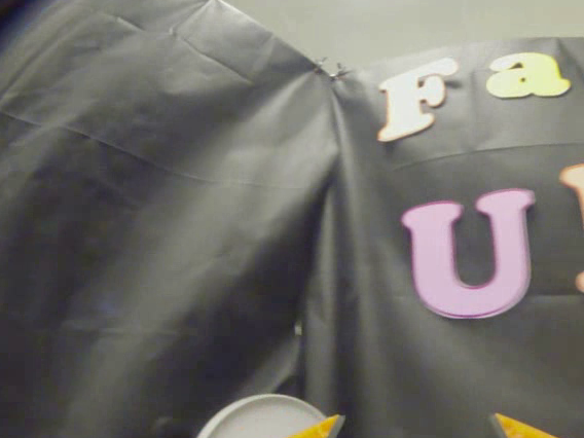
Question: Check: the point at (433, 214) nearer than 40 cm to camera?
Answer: No.

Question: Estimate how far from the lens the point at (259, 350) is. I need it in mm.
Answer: 663 mm.

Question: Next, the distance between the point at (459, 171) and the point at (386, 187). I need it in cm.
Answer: 19.8 cm.

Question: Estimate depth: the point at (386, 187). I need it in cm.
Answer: 83.5 cm.

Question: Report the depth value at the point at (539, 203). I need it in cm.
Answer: 54.4 cm.

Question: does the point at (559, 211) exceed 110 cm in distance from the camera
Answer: No.

